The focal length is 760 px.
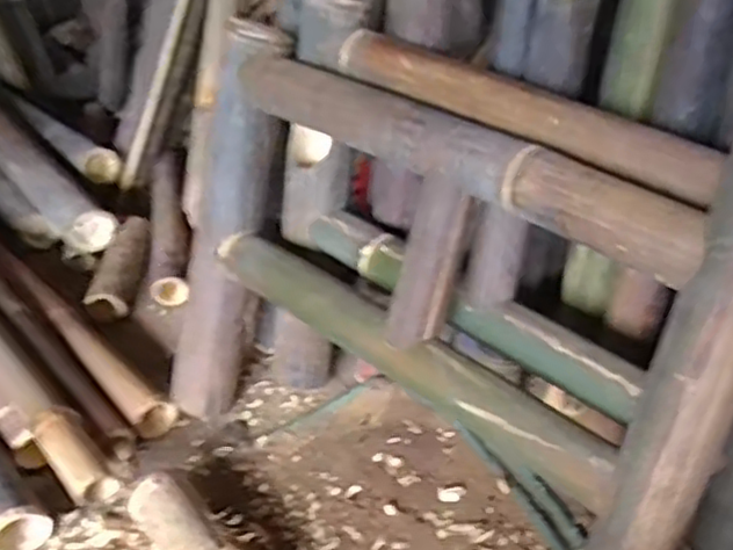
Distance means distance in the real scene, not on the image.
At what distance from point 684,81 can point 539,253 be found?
0.877 ft

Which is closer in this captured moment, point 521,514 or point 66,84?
point 521,514

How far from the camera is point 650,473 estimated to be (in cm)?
55.1

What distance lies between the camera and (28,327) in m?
1.157

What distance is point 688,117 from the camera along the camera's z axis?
0.723 m

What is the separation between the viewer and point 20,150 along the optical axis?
58.72 inches

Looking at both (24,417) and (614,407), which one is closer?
(614,407)

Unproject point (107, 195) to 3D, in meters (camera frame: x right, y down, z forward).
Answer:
(-0.452, -0.138, 1.567)

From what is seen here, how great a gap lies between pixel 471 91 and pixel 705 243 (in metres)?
0.314

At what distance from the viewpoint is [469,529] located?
33.41 inches

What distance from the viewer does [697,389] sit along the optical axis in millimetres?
527

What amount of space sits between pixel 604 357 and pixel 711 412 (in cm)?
17.0

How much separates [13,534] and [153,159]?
0.828 metres

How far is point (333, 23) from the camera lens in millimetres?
907

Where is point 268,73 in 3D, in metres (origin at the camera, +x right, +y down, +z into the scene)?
(-0.095, -0.214, 0.890)

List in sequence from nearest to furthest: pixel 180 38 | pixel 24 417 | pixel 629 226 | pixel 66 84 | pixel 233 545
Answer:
pixel 629 226 → pixel 233 545 → pixel 24 417 → pixel 180 38 → pixel 66 84

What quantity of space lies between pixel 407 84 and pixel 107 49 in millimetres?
1309

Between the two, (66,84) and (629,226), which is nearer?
(629,226)

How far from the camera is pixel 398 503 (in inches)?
35.58

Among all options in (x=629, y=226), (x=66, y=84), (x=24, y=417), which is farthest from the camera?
(x=66, y=84)

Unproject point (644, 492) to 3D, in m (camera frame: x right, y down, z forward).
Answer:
(0.217, 0.171, 0.557)

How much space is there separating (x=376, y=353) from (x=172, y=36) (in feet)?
3.314

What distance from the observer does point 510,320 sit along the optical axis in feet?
2.525
